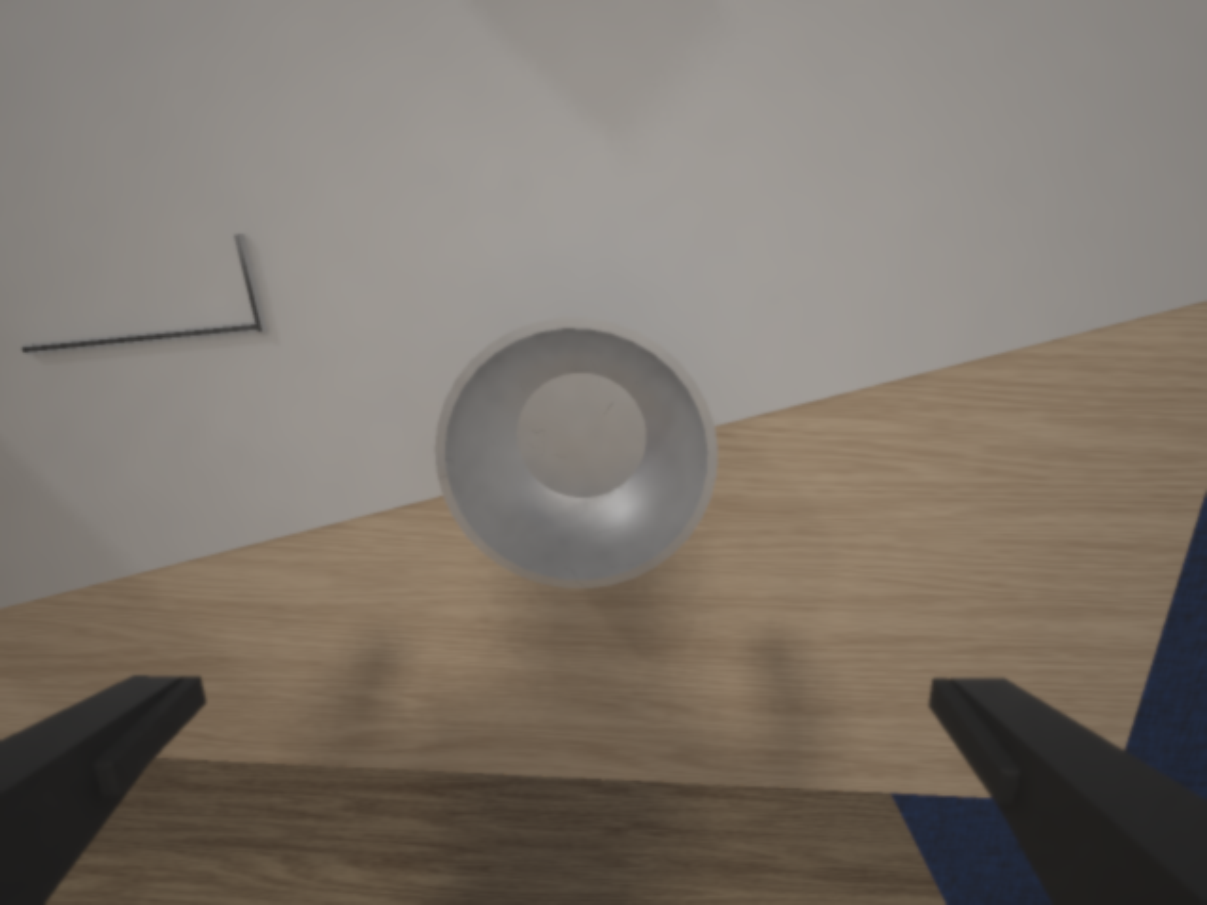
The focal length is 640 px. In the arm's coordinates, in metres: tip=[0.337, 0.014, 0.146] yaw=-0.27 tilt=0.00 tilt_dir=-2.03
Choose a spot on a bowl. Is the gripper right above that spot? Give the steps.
Bowl: at (576, 453)
Where the gripper would land: (595, 449)
Offset right in the picture ≈ -0.007 m
Offset up in the picture ≈ -0.002 m
Picture right, in the arm's axes = (cos(yaw), sin(yaw)) = (cos(-0.27), sin(-0.27)) = (0.964, -0.267)
Picture up, in the arm's axes = (-sin(yaw), cos(yaw)) = (0.267, 0.964)
Move = offset right × picture right + offset up × picture up = -0.007 × (0.964, -0.267) + (-0.002) × (0.267, 0.964) = (-0.007, 0.000) m
Target = tip + move = (0.337, 0.014) + (-0.007, 0.000) = (0.330, 0.014) m
Distance to move = √((-0.007)² + 0.000²) = 0.007 m
Lined up (within 0.02 m)? 0.007 < 0.02, so yes
